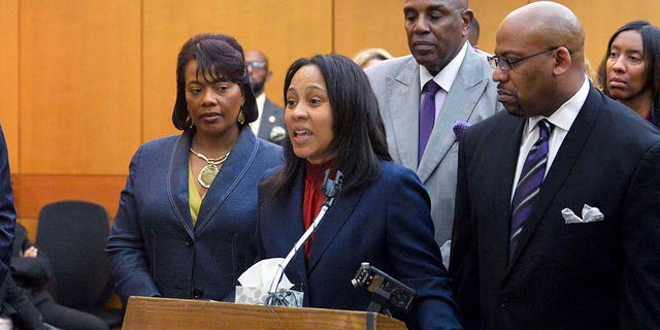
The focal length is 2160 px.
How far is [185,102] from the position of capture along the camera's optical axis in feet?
24.0

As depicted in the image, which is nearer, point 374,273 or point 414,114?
point 374,273

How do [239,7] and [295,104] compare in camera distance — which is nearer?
[295,104]

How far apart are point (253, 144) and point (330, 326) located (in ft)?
8.20

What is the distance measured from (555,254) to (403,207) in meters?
0.59

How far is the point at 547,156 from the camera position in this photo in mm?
5617

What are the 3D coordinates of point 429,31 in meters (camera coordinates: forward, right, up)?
(7.23, 0.33, 0.45)

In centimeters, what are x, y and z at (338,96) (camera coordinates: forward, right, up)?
(603, 2, 19)

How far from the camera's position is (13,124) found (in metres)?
16.7

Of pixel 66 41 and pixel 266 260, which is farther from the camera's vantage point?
pixel 66 41

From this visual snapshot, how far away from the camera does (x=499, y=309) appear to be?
18.4 feet

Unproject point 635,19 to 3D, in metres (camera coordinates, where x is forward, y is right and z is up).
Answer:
(13.73, 1.94, 0.93)

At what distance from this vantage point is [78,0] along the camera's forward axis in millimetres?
16359

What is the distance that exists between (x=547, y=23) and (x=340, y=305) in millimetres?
944

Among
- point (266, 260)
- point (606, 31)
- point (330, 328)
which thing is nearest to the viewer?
point (330, 328)

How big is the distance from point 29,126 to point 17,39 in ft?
2.22

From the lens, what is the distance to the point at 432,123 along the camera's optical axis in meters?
7.18

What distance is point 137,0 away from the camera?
16.1 m

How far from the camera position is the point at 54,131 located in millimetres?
16609

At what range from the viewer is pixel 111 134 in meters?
16.3

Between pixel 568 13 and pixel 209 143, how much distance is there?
1.90 m

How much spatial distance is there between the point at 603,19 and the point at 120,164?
13.7ft

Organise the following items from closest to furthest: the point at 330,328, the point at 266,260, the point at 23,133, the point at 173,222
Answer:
1. the point at 330,328
2. the point at 266,260
3. the point at 173,222
4. the point at 23,133
